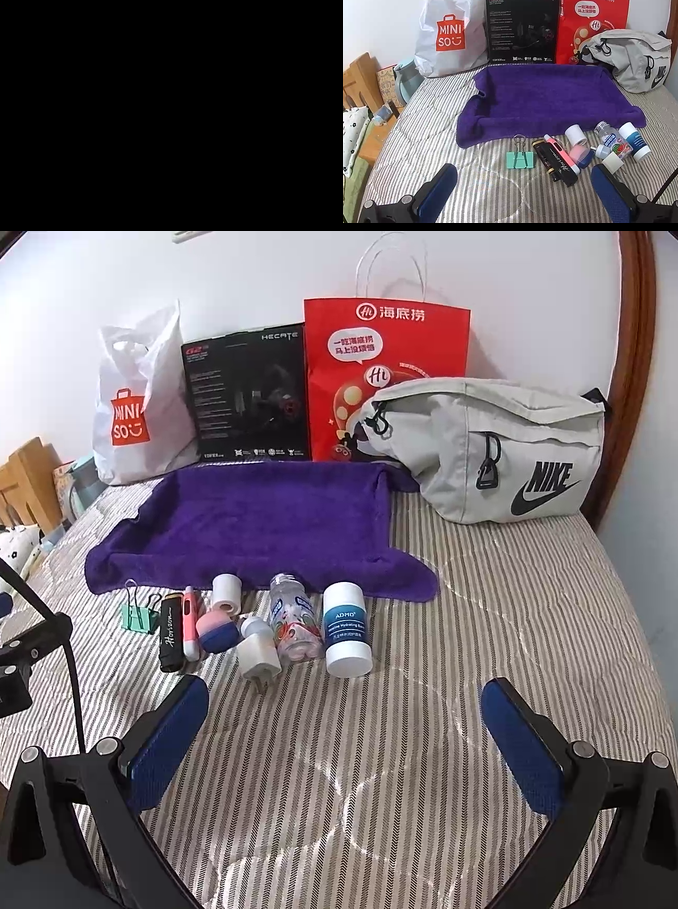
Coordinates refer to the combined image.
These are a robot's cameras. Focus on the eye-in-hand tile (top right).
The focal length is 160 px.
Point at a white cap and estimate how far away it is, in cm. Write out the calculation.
Position in the image: (576, 135)
Edge pixels: (569, 127), (581, 145)
Size in the image = √((581 - 569)² + (145 - 127)²) = 22 px
Real size ≈ 3.7 cm
Distance = focal length · real size / size in the image = 160 · 3.7 / 22 = 26.9 cm
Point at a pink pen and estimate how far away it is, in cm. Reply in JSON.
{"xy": [561, 153], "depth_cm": 24.5}
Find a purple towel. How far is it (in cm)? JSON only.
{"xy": [548, 100], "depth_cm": 35.5}
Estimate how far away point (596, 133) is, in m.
0.29
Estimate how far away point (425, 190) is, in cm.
6.9
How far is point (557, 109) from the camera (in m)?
0.33
